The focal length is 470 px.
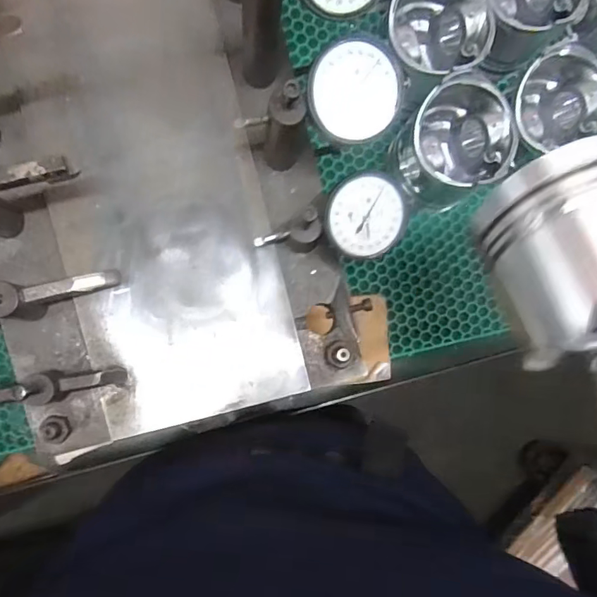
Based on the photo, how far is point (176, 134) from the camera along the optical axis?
0.357 metres

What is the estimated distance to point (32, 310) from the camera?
0.332 m

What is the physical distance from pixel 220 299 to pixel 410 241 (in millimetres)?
239

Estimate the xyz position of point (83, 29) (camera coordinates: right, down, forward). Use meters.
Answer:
(-0.153, -0.187, 0.360)

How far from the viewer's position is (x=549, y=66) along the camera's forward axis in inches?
19.38

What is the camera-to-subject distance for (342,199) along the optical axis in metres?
0.322

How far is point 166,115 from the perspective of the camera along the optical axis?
1.180 ft

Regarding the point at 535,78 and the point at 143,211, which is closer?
the point at 143,211

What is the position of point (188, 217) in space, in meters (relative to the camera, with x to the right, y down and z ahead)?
(-0.081, -0.056, 0.350)

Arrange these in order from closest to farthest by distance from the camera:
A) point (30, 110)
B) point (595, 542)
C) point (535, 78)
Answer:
point (595, 542) < point (30, 110) < point (535, 78)

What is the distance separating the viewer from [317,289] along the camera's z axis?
1.183ft

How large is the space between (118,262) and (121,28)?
165 mm

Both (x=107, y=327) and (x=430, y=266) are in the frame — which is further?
(x=430, y=266)

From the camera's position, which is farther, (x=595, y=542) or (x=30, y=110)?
(x=30, y=110)

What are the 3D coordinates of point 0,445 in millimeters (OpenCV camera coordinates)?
(-296, 146, 439)

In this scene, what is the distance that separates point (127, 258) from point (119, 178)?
0.057 meters

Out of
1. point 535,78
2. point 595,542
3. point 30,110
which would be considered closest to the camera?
point 595,542

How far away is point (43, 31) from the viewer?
0.356m

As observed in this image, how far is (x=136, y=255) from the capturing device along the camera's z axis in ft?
1.127

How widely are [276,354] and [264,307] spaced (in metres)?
0.035

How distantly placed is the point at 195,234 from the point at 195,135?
0.071 m

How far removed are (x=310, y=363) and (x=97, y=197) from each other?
0.639 ft

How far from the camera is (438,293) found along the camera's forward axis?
0.506 meters
